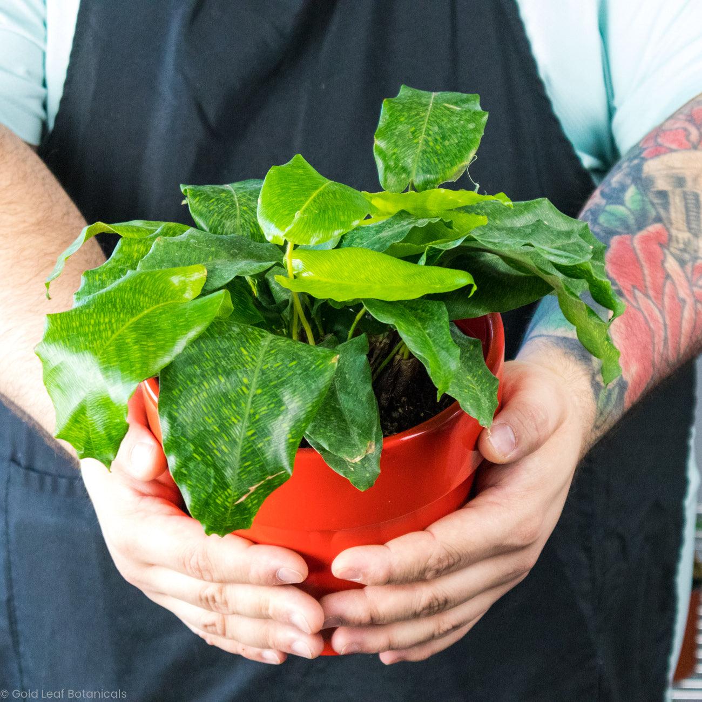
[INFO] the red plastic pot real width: 0.129m
